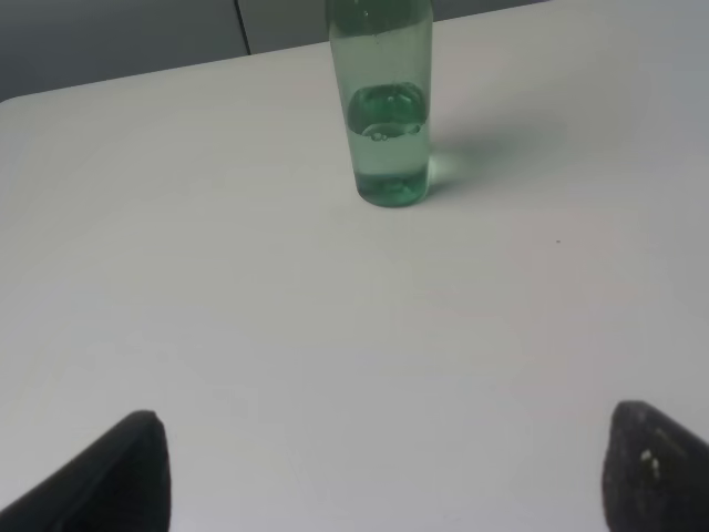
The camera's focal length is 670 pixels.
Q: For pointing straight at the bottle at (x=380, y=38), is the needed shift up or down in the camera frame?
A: Up.
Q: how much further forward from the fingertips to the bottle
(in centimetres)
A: That'd be 31.8 cm.
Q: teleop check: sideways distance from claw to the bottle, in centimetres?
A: Close to 1.0 cm to the right.
